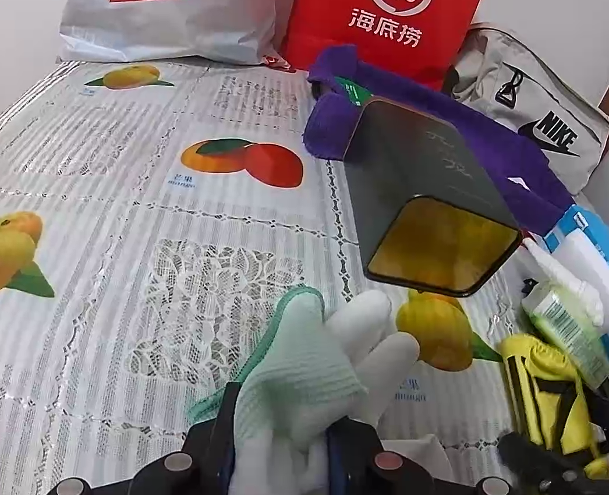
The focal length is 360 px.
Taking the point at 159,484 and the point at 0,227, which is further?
the point at 0,227

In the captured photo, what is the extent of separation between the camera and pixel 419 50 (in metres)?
0.420

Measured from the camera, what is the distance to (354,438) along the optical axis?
81mm

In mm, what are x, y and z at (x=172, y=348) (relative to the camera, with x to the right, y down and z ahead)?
(-54, 40, 134)

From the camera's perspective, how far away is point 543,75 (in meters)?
0.419

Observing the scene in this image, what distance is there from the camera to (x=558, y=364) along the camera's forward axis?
17.0cm

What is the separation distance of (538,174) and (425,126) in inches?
12.47

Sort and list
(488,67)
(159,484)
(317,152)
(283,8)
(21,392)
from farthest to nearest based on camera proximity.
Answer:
(488,67)
(283,8)
(317,152)
(21,392)
(159,484)

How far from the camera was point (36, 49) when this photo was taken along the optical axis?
1.335 feet

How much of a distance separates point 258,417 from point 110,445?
0.066 meters

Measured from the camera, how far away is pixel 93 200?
179 mm

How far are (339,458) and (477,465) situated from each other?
0.359ft

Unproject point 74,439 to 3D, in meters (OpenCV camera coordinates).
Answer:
(-0.083, 0.067, 0.096)

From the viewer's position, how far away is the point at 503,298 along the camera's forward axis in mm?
227

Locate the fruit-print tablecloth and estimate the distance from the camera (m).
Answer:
[52,179], 0.182 m

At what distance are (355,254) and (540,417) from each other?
144mm

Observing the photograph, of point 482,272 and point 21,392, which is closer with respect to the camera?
point 21,392

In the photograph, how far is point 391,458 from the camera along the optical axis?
0.072m
